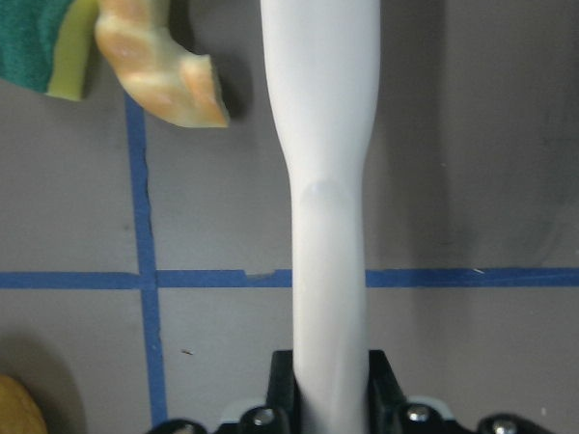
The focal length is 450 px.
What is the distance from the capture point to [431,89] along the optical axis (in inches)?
8.55

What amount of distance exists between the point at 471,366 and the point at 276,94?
18.2 centimetres

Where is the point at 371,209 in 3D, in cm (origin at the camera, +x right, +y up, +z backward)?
(4.2, 0.4, -22.9)

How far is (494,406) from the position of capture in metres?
0.237

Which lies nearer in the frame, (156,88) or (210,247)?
(156,88)

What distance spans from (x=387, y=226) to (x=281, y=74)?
0.117 metres

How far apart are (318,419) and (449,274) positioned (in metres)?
0.130

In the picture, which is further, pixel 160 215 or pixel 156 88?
pixel 160 215

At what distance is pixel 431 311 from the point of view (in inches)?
9.19

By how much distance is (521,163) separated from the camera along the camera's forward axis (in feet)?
0.715

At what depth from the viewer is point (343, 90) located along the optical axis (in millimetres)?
133

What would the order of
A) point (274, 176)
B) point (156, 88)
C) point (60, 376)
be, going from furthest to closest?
point (60, 376) → point (274, 176) → point (156, 88)

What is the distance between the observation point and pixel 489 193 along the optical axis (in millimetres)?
222

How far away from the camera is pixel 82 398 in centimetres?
26.4

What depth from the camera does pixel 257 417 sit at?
0.368 feet

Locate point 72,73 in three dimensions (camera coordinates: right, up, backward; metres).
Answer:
(-0.107, 0.071, -0.222)

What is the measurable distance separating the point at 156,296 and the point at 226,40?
14.1 centimetres

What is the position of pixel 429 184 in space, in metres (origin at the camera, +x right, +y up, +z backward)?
(0.070, 0.016, -0.224)

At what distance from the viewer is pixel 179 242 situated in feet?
0.797

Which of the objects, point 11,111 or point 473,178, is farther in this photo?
point 11,111

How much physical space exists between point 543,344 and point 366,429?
0.147 metres

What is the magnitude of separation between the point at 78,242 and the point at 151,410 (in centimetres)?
10.5

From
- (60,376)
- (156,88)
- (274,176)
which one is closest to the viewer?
(156,88)
